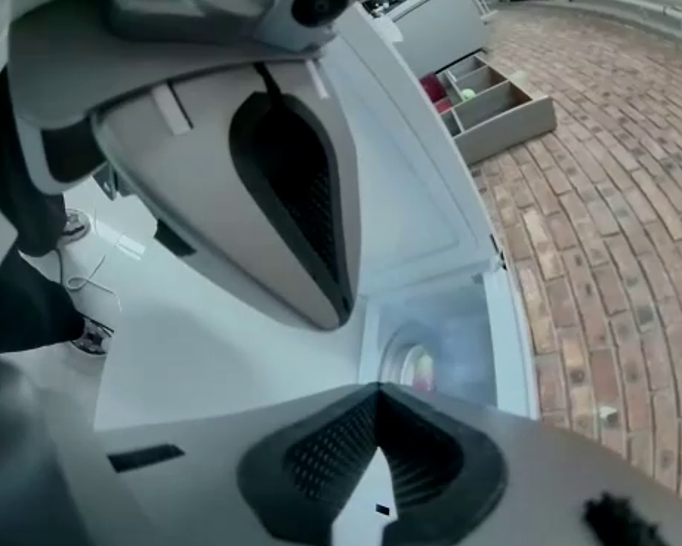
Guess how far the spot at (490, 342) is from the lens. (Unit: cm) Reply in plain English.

The camera sees the spot at (490, 342) at a depth of 40.2 cm.

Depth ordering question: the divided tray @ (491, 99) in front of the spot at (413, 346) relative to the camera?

No.

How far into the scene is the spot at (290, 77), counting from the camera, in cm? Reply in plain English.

Measured from the camera, the spot at (290, 77) is 8.5 cm away.

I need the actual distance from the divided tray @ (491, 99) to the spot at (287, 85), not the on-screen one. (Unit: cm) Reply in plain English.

The spot at (287, 85) lies at a distance from the divided tray @ (491, 99) of about 101.4 cm.

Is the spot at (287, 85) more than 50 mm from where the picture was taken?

Yes.

